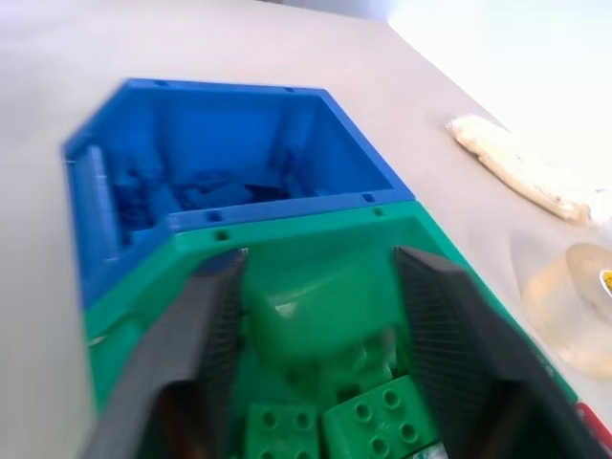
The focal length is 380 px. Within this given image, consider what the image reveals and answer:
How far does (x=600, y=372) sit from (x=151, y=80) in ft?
1.123

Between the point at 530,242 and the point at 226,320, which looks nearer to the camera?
the point at 226,320

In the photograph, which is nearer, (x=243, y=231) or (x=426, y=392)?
(x=426, y=392)

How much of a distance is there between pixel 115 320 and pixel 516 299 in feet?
0.932

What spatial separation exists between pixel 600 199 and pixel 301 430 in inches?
17.41

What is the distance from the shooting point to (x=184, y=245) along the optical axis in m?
0.122

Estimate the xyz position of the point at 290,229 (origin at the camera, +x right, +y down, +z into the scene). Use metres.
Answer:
(-0.004, 0.000, 0.137)

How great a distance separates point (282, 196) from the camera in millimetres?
258

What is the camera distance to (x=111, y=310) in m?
0.134

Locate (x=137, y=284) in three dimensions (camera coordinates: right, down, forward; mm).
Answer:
(-56, 19, 129)

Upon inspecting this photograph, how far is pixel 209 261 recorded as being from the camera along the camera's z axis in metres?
0.088

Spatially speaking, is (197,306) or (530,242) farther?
(530,242)

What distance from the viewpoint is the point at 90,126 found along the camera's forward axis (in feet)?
0.622

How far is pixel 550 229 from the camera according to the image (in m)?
0.380

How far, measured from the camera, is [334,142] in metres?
0.229

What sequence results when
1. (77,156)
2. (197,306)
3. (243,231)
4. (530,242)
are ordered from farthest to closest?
1. (530,242)
2. (77,156)
3. (243,231)
4. (197,306)

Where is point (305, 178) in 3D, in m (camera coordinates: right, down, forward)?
(0.003, -0.034, 0.254)

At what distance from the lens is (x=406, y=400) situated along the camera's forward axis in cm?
14.6

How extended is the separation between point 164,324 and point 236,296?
18 mm

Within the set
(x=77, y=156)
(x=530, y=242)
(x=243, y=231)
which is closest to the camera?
(x=243, y=231)

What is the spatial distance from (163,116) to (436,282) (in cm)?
17.3

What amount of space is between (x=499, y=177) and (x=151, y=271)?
1.359 feet

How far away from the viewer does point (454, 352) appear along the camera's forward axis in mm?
67
